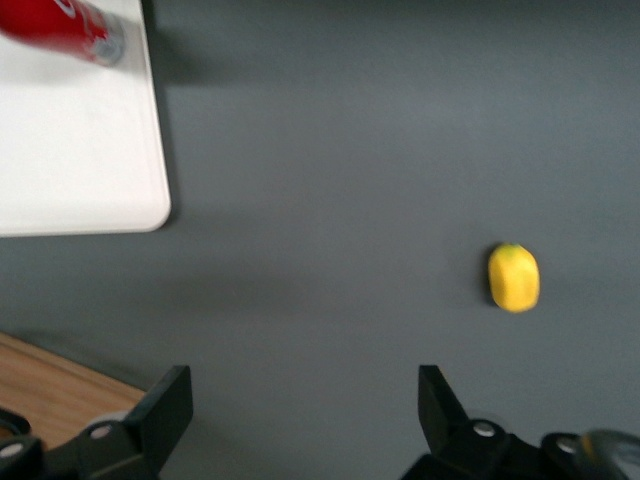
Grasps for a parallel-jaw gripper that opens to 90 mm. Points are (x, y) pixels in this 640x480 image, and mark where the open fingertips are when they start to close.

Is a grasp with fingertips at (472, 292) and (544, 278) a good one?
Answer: Yes

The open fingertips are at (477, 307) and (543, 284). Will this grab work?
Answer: Yes

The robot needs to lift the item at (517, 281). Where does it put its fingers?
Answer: [[474, 279], [540, 265]]

